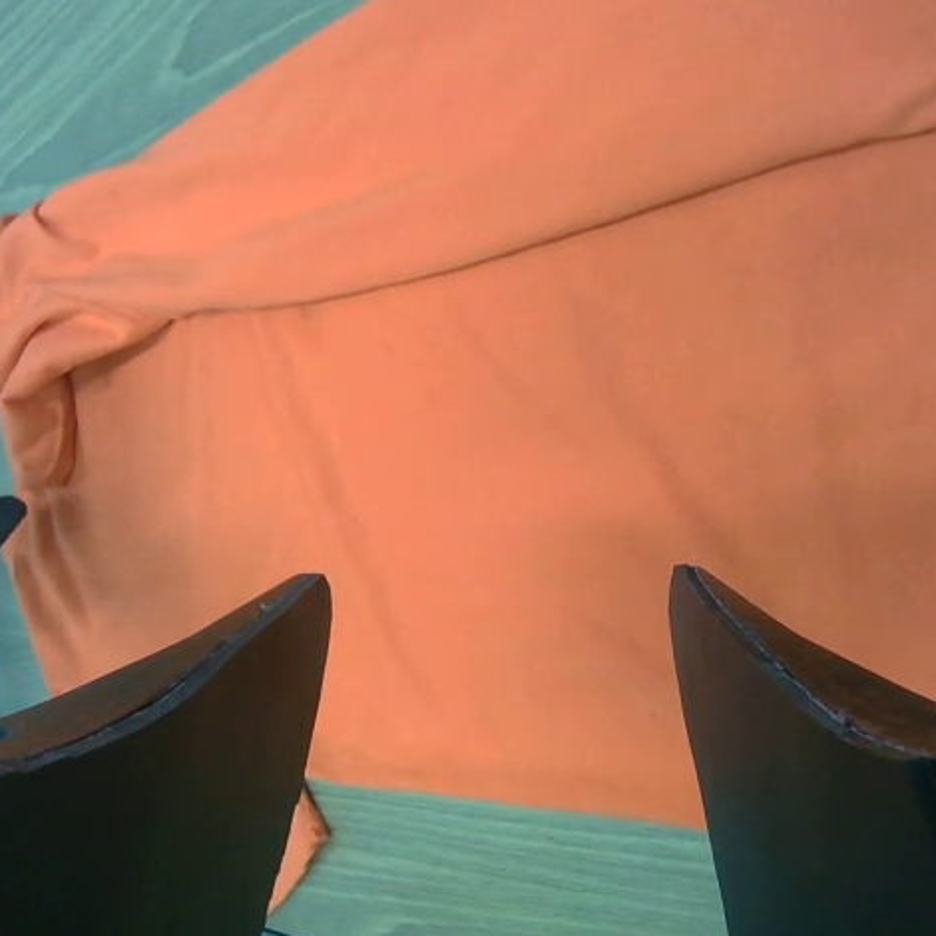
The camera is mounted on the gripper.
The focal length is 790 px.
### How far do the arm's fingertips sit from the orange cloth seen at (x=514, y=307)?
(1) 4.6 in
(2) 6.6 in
(2)

